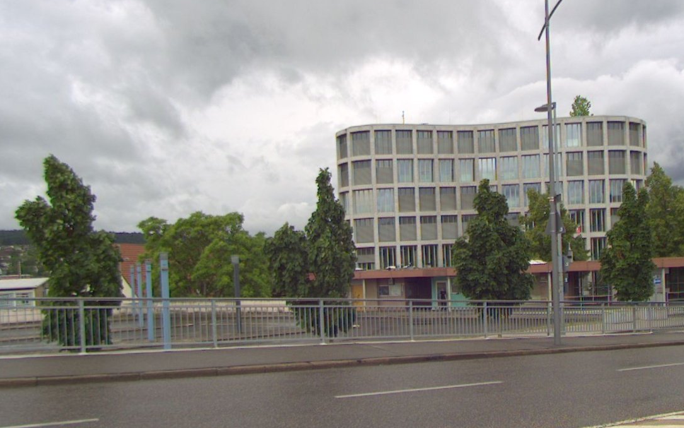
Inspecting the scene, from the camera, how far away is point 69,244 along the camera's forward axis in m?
12.9

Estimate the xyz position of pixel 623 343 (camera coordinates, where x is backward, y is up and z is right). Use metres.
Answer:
(-15.45, -3.21, 7.31)

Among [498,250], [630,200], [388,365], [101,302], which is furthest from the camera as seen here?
[630,200]

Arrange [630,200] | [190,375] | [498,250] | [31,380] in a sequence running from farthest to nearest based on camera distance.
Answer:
[630,200] > [498,250] > [190,375] > [31,380]

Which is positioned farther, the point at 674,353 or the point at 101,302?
the point at 674,353

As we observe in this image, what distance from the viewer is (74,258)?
41.8 feet

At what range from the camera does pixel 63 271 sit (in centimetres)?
1241

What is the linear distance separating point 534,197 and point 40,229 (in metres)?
46.2

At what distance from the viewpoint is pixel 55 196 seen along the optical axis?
1284 cm

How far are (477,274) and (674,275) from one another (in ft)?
112

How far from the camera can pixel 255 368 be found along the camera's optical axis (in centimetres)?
1070

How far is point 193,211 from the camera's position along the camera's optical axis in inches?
2158

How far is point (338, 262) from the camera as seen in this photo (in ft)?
49.2

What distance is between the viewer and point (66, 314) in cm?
1289

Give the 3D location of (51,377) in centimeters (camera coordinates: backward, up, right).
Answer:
(-948, -237, -434)

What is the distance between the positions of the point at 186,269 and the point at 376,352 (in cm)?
4553

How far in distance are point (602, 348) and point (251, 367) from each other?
8136 millimetres

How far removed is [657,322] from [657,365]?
1086 cm

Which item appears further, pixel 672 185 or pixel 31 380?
pixel 672 185

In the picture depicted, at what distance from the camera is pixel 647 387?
8341 mm

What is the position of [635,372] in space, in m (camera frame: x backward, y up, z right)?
(-10.00, -2.57, 4.97)

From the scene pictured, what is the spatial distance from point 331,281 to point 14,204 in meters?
6.78

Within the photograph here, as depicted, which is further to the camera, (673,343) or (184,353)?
(673,343)
